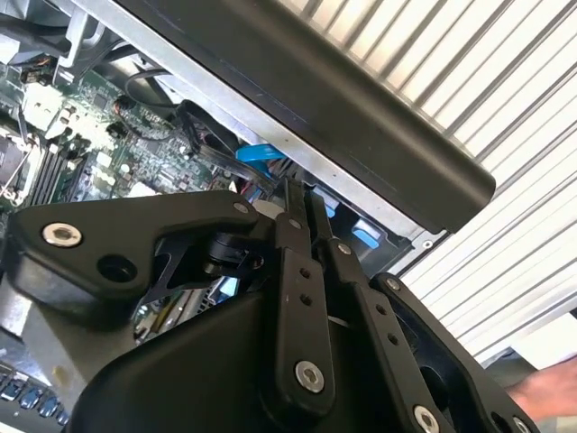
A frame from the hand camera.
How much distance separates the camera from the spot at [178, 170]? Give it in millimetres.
347
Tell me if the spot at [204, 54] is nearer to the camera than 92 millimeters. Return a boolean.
false
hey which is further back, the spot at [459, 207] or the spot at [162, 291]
spot at [459, 207]
